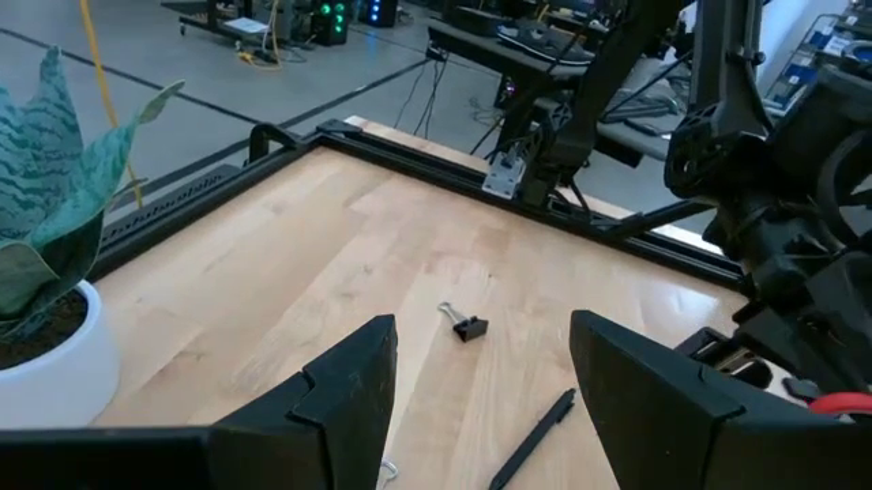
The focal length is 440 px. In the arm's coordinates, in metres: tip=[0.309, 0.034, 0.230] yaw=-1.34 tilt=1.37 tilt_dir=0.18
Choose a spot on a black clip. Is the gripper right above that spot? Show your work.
Black clip: at (468, 325)
Going straight down, the gripper lands: below the image
Offset right in the image ≈ 0.075 m
Offset up in the image ≈ 0.257 m
Image right, in the arm's axes = (cos(yaw), sin(yaw)) = (cos(-1.34), sin(-1.34)) = (0.229, -0.973)
Image up, in the arm's axes = (-sin(yaw), cos(yaw)) = (0.973, 0.229)
Move = offset right · image right + offset up · image up = 0.075 · (0.229, -0.973) + 0.257 · (0.973, 0.229) = (0.267, -0.014) m
Goal = tip + move = (0.309, 0.034) + (0.267, -0.014) = (0.576, 0.020) m
Length of the move = √(0.267² + (-0.014)²) = 0.267 m
Lined up (within 0.02 m)? 0.267 ≥ 0.02, so no
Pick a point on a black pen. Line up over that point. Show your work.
Black pen: at (532, 436)
Going straight down, the gripper lands: below the image
Offset right in the image ≈ 0.128 m
Offset up in the image ≈ 0.146 m
Image right, in the arm's axes = (cos(yaw), sin(yaw)) = (cos(-1.34), sin(-1.34)) = (0.229, -0.973)
Image up, in the arm's axes = (-sin(yaw), cos(yaw)) = (0.973, 0.229)
Move = offset right · image right + offset up · image up = 0.128 · (0.229, -0.973) + 0.146 · (0.973, 0.229) = (0.171, -0.091) m
Goal = tip + move = (0.309, 0.034) + (0.171, -0.091) = (0.480, -0.057) m
Length of the move = √(0.171² + (-0.091)²) = 0.194 m
Lined up to begin with (within 0.02 m)? 0.194 ≥ 0.02, so no
